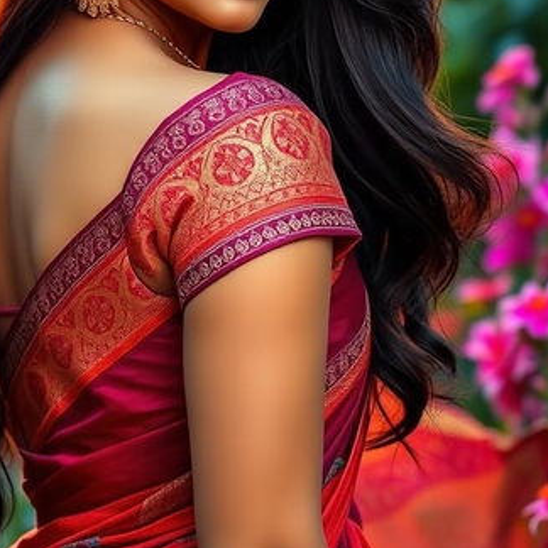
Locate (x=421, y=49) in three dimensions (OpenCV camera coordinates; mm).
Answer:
(179, -272, 1906)

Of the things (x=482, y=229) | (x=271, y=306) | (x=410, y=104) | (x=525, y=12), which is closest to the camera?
(x=271, y=306)

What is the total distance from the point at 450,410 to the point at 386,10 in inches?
43.5

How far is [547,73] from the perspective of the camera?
4.02 m

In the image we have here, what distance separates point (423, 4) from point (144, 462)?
67cm

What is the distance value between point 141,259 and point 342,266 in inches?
9.3

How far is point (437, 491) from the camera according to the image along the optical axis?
2552 mm

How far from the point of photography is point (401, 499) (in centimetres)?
255

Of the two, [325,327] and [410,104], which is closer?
[325,327]

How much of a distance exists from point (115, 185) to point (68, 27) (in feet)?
0.83

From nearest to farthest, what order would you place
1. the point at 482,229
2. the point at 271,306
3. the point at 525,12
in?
the point at 271,306
the point at 482,229
the point at 525,12

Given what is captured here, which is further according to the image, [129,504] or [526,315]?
[526,315]

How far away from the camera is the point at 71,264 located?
1554 millimetres

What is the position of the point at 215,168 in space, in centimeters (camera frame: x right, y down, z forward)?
(-5, -10, 146)

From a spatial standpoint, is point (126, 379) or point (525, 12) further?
point (525, 12)

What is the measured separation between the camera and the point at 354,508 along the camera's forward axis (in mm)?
1924

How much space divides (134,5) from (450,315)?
6.81 ft

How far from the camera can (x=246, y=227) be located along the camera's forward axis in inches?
56.3

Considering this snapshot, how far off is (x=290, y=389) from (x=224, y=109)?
0.27 metres

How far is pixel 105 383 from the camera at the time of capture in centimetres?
156

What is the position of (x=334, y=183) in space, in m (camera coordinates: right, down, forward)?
(0.06, -0.09, 1.50)

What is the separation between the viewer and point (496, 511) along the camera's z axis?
8.23 feet

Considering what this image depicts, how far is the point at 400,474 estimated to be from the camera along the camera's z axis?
8.43 feet
